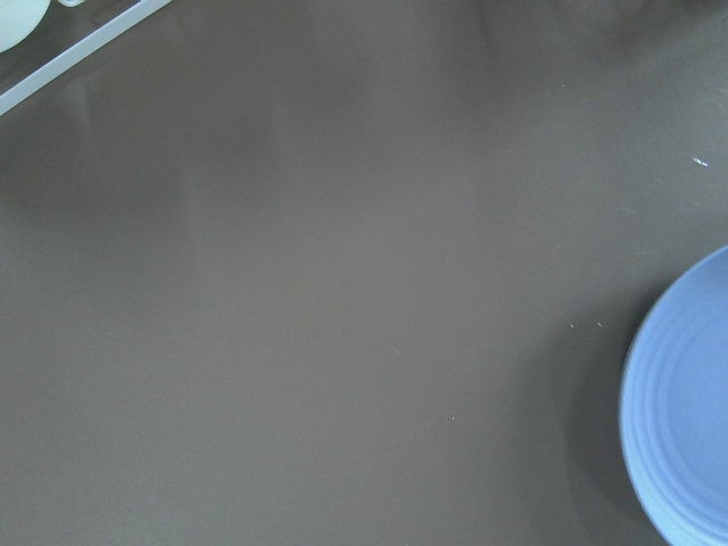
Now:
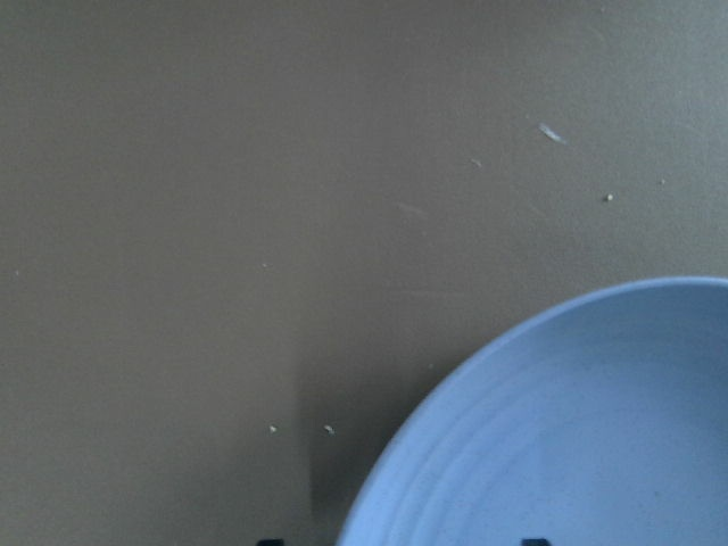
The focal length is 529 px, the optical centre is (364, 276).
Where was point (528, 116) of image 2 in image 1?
[685, 154]
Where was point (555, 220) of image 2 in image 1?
[706, 206]
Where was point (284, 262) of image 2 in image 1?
[569, 244]
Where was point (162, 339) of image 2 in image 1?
[516, 287]
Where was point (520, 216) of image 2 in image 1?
[687, 207]
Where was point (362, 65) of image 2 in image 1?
[596, 142]
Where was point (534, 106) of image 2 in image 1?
[688, 148]
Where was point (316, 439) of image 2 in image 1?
[594, 330]
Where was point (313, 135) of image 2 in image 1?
[576, 181]
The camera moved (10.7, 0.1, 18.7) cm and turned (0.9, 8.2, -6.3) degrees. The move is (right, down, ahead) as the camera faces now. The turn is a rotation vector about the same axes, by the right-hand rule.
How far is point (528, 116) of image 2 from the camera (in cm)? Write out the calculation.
Same point in image 1: (685, 154)
Lens distortion: small
Corrected for the turn = (685, 154) rotated by (-0.9, -8.2, 6.3) degrees = (598, 200)
Shift in y = 200 − 116 = 84 px
Pixels from centre = 200 − 276 = -76 px
Depth = (focal length × move down − pixels from centre × move ahead) ÷ shift = (529 × 0.1 − (-76) × 18.7) ÷ 84 = (52.9 − (-1421.2)) ÷ 84 = 1474.1 ÷ 84 = 17.5 cm
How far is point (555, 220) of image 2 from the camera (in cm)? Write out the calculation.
Same point in image 1: (706, 206)
Lens distortion: small
Corrected for the turn = (706, 206) rotated by (-0.9, -8.2, 6.3) degrees = (611, 250)
Shift in x = 611 − 555 = 56 px
Pixels from centre = 611 − 364 = 247 px
Depth = (focal length × move right − pixels from centre × move ahead) ÷ shift = (529 × 10.7 − 247 × 18.7) ÷ 56 = (5660.3 − 4618.9) ÷ 56 = 1041.4 ÷ 56 = 18.6 cm
